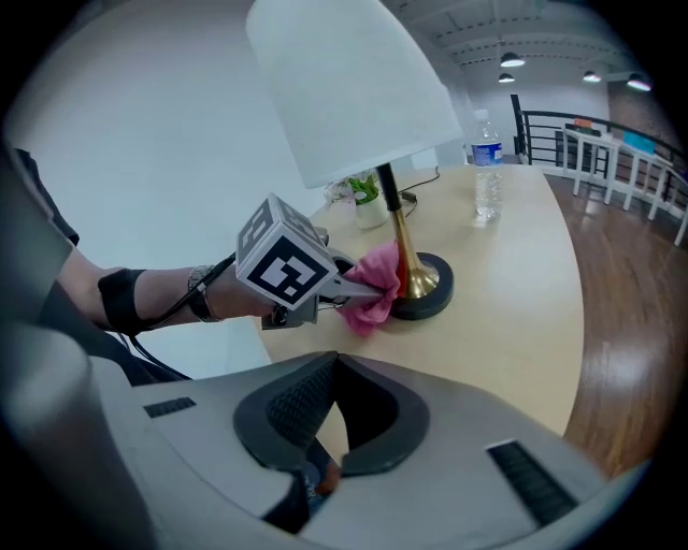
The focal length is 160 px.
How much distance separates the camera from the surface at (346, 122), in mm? 78 mm.
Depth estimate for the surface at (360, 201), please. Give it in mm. 421 mm.
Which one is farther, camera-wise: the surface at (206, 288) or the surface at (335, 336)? The surface at (335, 336).
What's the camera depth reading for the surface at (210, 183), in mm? 543 mm.
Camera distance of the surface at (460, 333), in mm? 171 mm.
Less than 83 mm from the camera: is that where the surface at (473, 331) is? No.
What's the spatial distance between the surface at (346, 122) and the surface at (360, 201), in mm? 362 mm.
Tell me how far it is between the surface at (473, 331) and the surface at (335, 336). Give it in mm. 200 mm.
